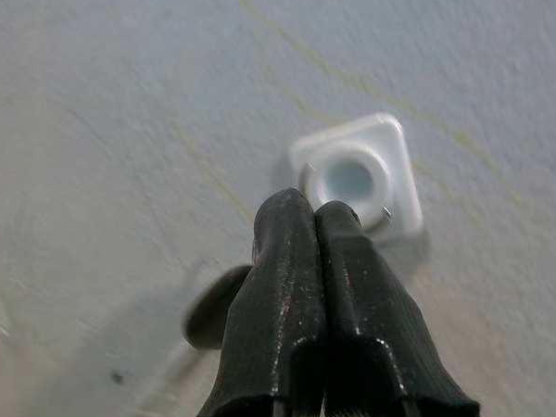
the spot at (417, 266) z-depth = 0.126 m
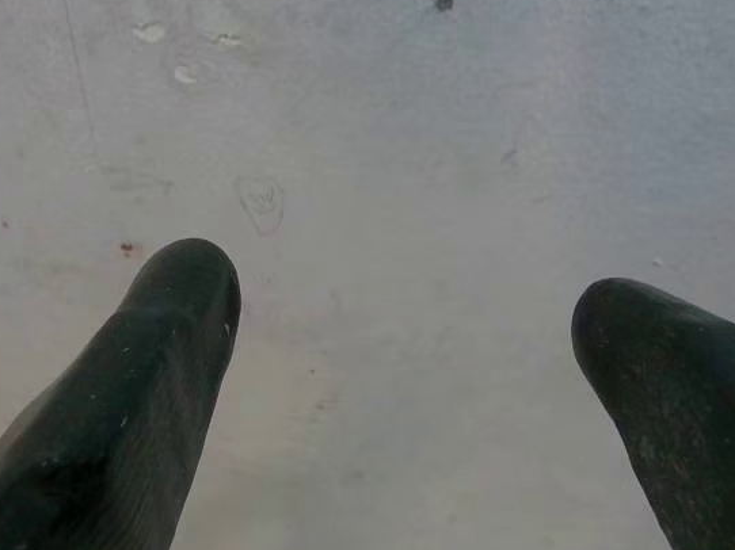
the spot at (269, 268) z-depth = 0.377 m
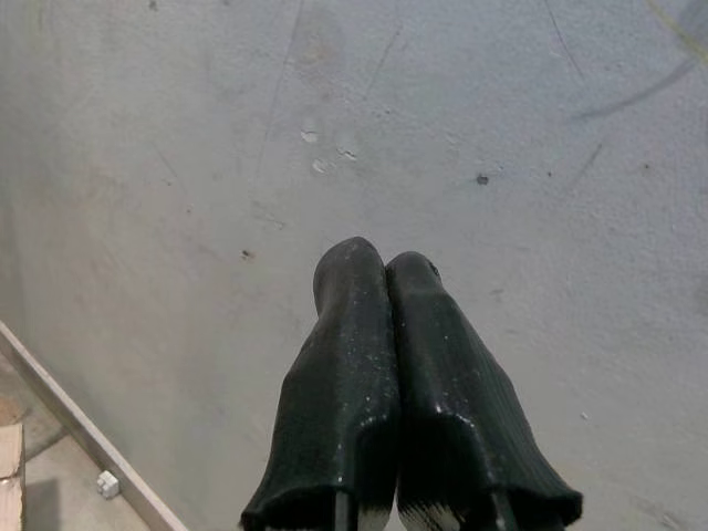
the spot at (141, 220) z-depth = 0.566 m
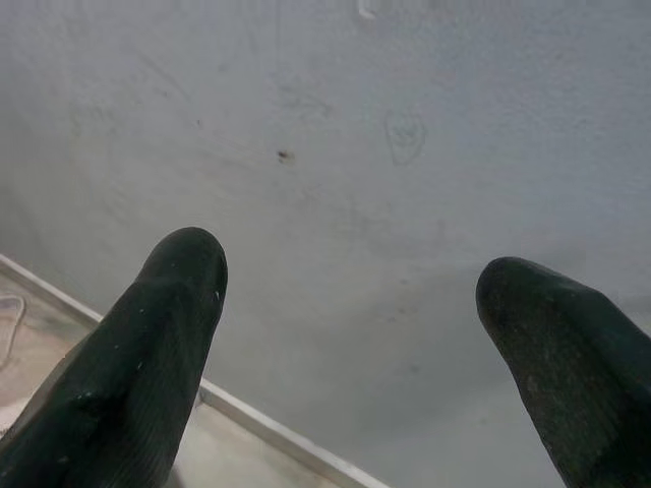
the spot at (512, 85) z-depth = 0.239 m
